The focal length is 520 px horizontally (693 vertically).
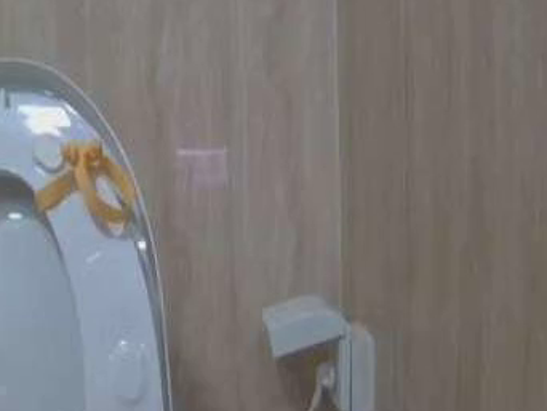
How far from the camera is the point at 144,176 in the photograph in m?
0.857

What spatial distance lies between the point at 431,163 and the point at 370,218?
0.186 m

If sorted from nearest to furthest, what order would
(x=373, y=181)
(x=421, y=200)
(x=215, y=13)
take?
(x=421, y=200)
(x=373, y=181)
(x=215, y=13)

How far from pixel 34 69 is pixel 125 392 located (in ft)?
1.014

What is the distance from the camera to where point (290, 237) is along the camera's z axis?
906 millimetres

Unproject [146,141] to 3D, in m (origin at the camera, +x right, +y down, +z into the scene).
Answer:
(-0.215, -0.081, 0.859)

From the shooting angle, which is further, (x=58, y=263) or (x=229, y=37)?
(x=229, y=37)

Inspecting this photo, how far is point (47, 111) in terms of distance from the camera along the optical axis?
577 millimetres

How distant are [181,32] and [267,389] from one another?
47.6cm

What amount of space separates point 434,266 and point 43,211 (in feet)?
1.426

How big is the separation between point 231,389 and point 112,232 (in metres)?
0.418

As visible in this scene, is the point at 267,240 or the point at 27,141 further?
the point at 267,240

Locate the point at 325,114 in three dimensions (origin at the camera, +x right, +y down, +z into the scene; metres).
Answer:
(0.083, -0.114, 0.914)

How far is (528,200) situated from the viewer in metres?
0.453

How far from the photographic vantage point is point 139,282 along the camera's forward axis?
531 millimetres

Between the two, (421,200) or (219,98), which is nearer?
(421,200)

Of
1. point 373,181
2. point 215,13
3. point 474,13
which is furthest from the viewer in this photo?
point 215,13

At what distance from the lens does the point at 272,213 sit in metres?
0.900

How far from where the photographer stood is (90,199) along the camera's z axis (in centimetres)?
54.0

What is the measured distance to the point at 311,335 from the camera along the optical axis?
772mm

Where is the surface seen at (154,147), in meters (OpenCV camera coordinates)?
(-0.203, -0.073, 0.862)

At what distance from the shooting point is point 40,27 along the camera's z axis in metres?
0.820

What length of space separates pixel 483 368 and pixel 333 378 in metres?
0.320
